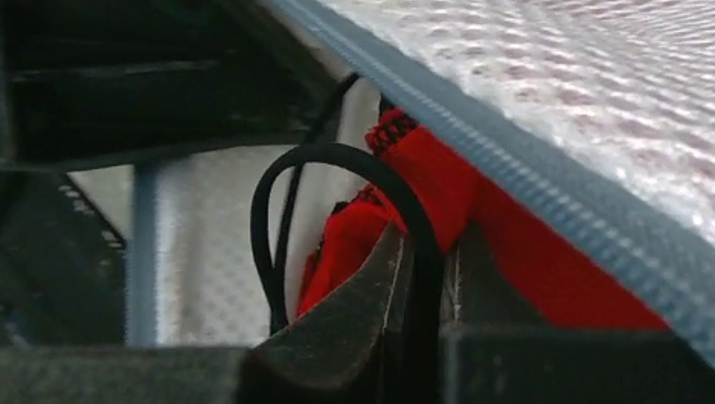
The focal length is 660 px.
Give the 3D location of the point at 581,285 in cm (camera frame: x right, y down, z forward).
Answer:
(4.5, 1.7, 12.9)

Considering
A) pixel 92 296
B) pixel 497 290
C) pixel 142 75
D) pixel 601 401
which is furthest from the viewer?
pixel 92 296

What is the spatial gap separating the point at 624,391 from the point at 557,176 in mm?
49

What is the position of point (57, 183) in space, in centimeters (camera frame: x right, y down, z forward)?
(-13.6, -0.9, 33.1)

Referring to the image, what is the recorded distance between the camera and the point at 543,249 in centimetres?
12.9

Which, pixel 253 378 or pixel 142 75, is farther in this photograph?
pixel 142 75

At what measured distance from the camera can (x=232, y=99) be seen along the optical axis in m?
0.167

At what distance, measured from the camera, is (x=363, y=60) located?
10.7 cm

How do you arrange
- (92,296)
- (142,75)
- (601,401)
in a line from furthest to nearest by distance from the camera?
(92,296), (142,75), (601,401)

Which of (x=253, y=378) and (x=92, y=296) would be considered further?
(x=92, y=296)

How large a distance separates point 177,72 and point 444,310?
9.7cm

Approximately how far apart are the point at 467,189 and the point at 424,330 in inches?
1.87

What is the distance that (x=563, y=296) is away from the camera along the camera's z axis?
5.10 inches

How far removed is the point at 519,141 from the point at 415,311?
0.092ft

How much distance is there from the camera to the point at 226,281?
0.180 m

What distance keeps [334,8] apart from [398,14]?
0.044 feet

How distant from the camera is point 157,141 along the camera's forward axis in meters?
0.166

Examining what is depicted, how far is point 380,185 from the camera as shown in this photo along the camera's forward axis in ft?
0.419

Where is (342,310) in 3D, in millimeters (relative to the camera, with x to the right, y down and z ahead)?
(-2, 15, 94)

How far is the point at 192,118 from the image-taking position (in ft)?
0.549

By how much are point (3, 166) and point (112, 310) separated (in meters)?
0.162

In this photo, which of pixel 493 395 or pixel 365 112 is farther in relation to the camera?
pixel 365 112

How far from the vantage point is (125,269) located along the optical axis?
303mm
